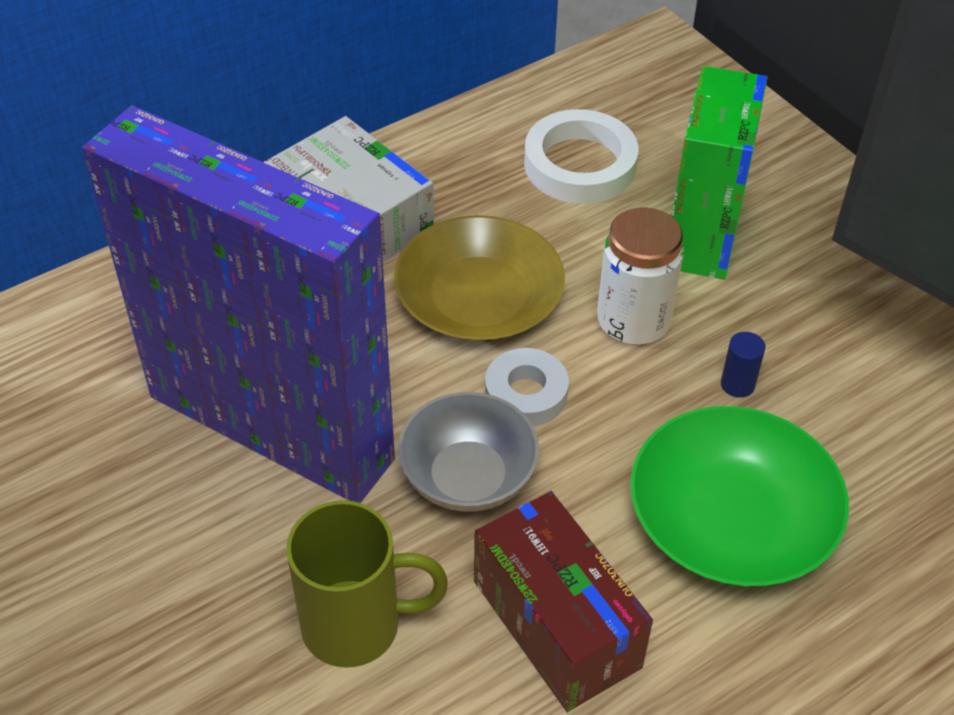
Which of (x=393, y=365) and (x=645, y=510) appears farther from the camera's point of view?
(x=393, y=365)

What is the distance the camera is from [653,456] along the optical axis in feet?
3.568

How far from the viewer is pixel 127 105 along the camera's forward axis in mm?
1430

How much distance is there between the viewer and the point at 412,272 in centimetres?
122.5

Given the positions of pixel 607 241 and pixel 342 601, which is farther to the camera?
pixel 607 241

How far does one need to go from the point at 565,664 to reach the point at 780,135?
662 millimetres

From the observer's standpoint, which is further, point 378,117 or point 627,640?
point 378,117

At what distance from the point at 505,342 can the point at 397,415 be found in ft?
0.399

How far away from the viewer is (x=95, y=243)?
1528 millimetres

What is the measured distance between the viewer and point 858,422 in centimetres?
114.1

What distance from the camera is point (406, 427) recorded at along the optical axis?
108.8cm

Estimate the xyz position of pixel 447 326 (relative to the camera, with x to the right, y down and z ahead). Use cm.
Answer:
(-2.6, -2.7, 118.8)

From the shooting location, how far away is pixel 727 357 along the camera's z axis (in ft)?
3.722

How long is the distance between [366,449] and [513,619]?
172mm

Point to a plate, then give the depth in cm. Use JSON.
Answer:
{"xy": [479, 277], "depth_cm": 123.7}

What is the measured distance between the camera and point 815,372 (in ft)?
3.856

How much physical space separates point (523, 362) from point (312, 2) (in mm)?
552

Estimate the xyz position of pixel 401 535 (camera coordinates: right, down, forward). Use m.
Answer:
(-0.058, 0.138, 1.066)
